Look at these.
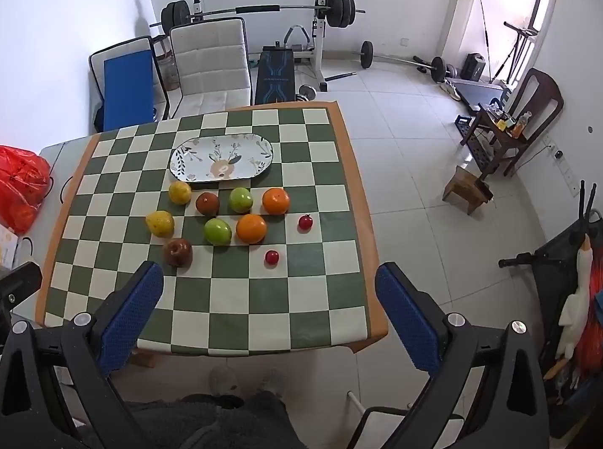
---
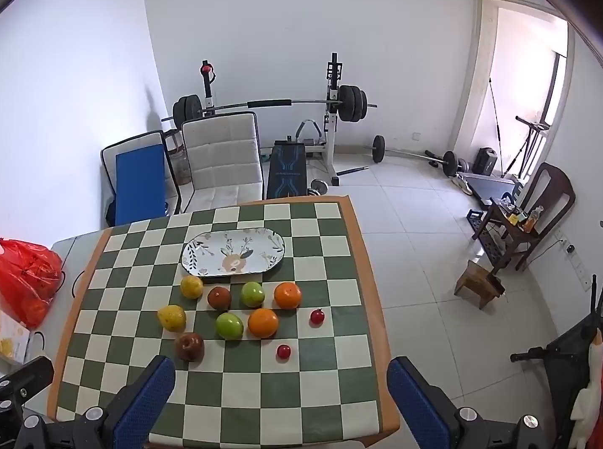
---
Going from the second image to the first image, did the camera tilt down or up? down
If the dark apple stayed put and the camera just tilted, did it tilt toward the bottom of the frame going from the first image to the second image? no
